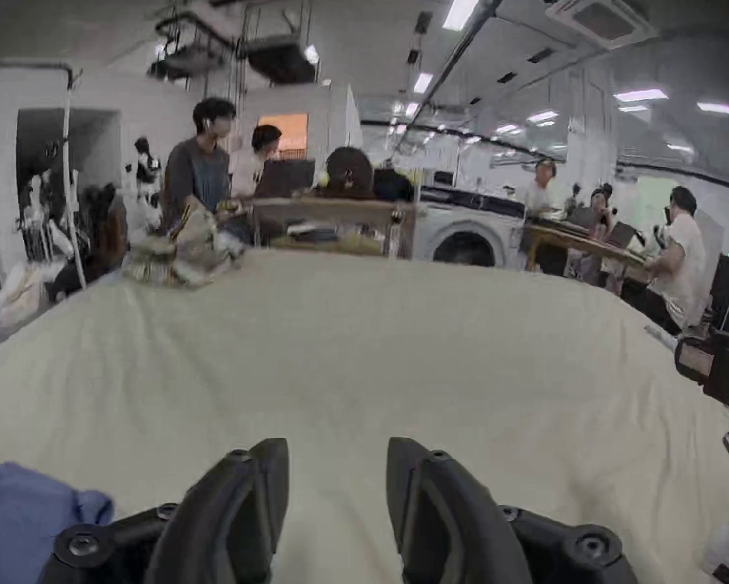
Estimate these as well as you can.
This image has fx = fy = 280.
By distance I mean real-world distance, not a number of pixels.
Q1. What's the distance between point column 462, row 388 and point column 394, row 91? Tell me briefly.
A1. roughly 799.2 cm

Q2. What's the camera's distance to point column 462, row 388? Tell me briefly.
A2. Around 33.7 cm.

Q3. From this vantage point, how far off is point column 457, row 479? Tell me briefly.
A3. 6.7 cm from the camera.

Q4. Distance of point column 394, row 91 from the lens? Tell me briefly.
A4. Roughly 616.3 cm from the viewpoint.

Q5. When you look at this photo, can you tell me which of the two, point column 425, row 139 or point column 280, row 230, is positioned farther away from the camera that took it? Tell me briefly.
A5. Point column 425, row 139 is more distant.

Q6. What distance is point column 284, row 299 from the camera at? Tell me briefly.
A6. Close to 55.0 cm.

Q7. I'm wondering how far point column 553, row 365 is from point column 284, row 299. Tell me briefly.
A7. Roughly 52.6 cm in a straight line.

